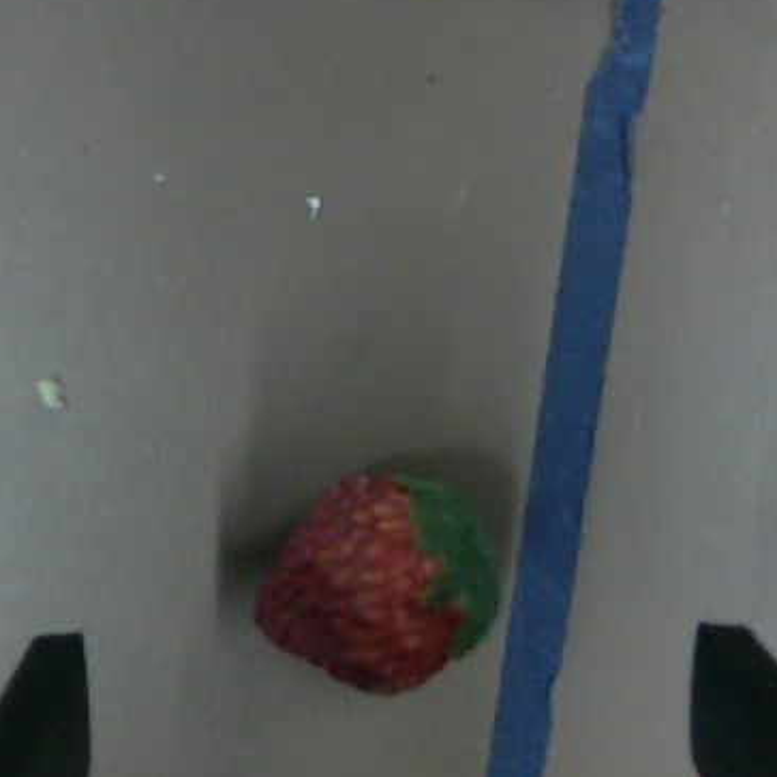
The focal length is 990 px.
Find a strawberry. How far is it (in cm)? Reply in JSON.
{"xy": [384, 583], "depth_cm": 15.0}
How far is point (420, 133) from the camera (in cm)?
16.5
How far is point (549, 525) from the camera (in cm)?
17.4
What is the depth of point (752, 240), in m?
0.17
